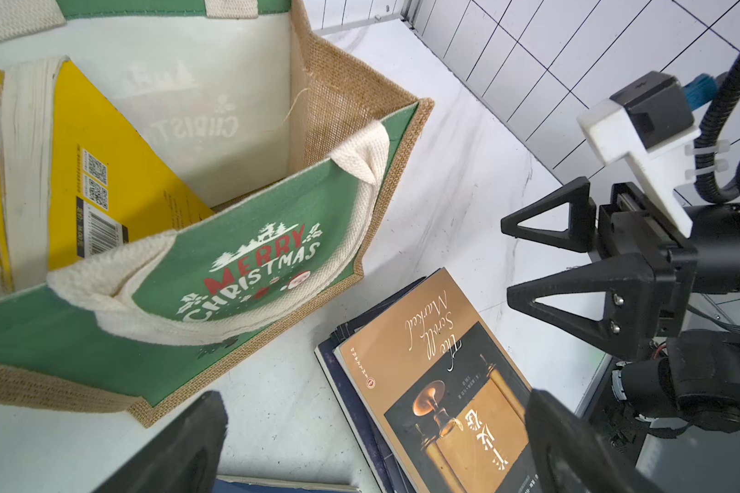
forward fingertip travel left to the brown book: 0.13 metres
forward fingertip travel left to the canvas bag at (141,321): 0.04 metres
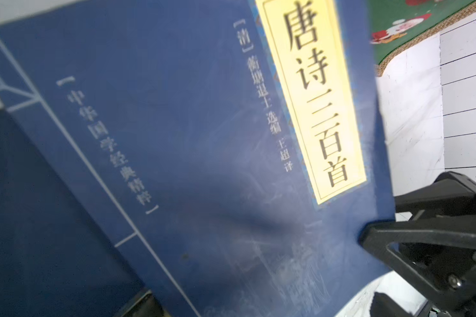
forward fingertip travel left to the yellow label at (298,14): 0.04 metres
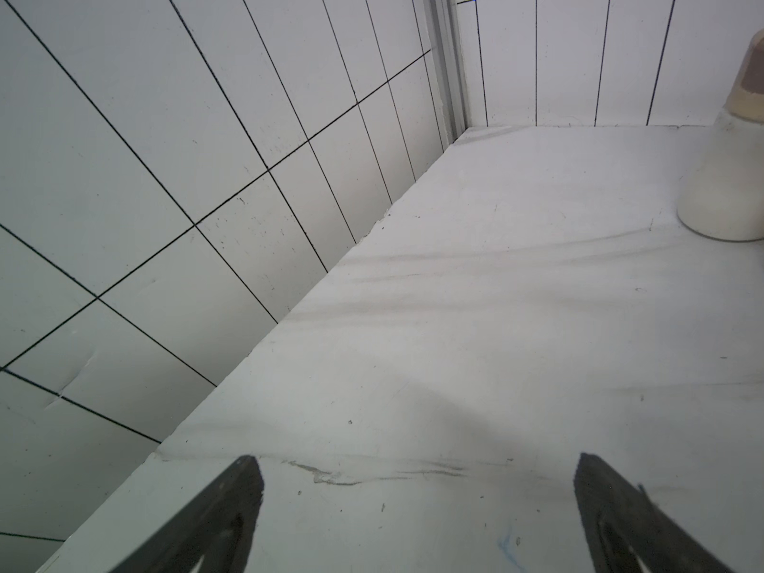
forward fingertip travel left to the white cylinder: 0.14 metres
